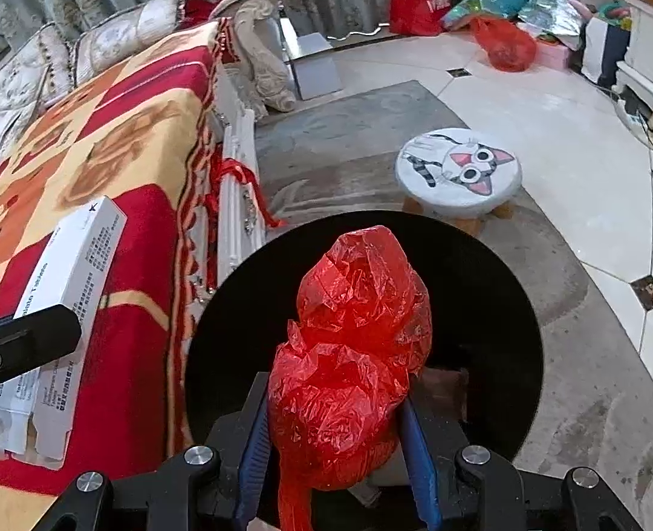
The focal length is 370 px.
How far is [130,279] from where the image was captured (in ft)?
0.817

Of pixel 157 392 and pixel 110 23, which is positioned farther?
pixel 110 23

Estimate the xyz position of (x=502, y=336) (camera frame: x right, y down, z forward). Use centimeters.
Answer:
(10.8, 4.2, 20.8)

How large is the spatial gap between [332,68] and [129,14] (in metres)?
1.017

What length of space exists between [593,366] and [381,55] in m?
1.576

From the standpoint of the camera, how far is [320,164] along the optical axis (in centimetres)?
108.3

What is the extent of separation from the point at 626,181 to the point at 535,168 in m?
0.302

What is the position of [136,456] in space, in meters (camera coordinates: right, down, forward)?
(-0.107, 0.105, 0.170)

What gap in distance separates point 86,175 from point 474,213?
64.8 centimetres

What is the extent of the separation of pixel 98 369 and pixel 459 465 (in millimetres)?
222

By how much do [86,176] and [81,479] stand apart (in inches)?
17.42

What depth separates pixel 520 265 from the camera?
2.394 feet

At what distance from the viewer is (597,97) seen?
108.7 cm

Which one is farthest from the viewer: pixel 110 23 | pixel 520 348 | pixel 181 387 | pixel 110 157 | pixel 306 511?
pixel 110 23

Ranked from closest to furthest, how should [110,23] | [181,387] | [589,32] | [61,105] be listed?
[181,387] < [61,105] < [589,32] < [110,23]

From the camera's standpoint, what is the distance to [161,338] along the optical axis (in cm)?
24.2

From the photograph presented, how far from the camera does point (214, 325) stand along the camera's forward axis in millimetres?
230

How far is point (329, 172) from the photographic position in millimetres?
1050

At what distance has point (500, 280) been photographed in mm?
200

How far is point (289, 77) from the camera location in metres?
1.295

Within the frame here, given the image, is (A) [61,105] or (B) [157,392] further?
(A) [61,105]

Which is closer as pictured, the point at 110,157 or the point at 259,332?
the point at 259,332

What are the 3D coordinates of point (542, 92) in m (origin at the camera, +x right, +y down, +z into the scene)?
(0.821, -0.682, 1.153)
